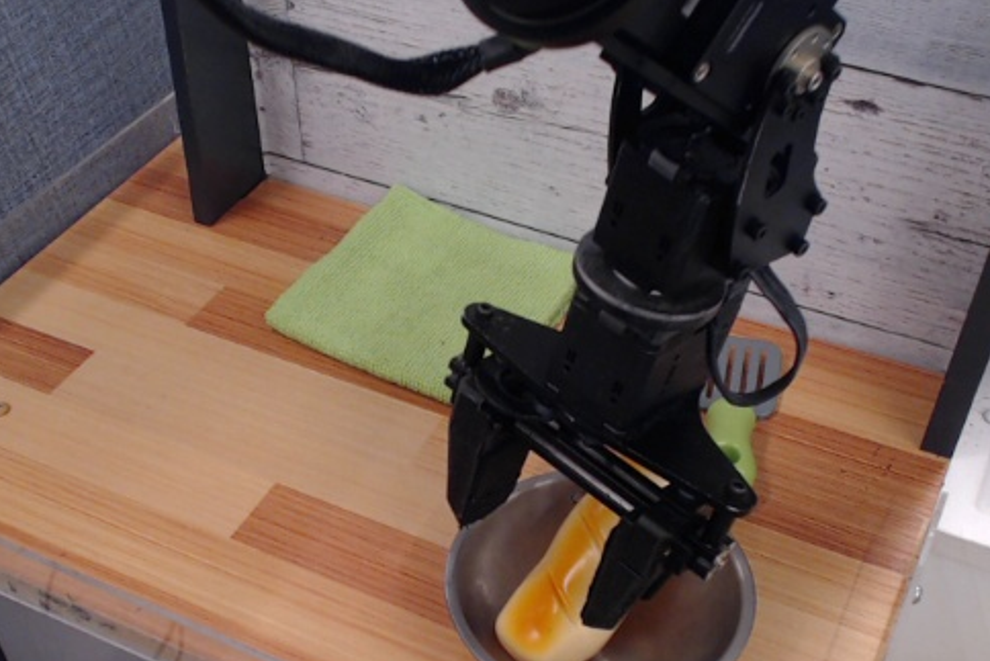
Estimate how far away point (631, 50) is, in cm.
23.8
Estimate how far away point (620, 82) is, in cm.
29.6
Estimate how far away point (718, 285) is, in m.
0.32
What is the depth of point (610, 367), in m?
0.33
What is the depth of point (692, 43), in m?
0.25
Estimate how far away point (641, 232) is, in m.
0.30
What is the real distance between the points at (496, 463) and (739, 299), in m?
0.09
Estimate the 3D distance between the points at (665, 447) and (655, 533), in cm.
2.4
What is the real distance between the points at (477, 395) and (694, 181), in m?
0.10
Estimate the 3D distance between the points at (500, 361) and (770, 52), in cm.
13.8
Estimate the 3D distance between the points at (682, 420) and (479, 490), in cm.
7.2
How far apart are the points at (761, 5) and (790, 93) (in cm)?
2.7
